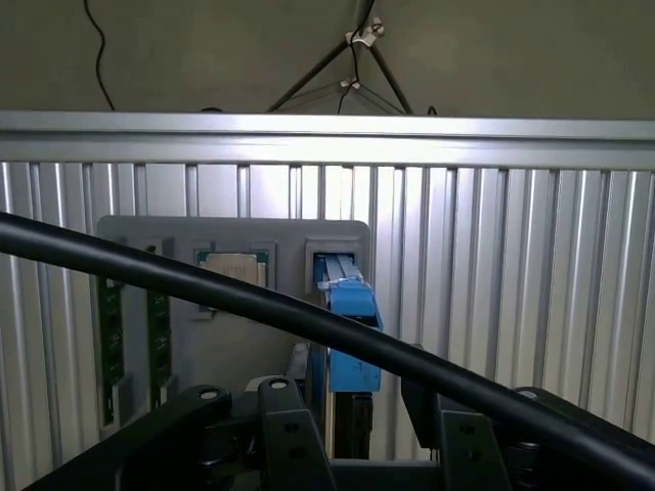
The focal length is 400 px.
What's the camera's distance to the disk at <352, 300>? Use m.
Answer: 0.148 m
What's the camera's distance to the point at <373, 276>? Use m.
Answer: 0.316 m
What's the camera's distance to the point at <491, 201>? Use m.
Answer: 0.312 m
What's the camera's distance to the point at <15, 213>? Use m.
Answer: 0.306 m
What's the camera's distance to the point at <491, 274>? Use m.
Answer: 0.318 m
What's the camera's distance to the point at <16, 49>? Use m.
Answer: 1.073 m
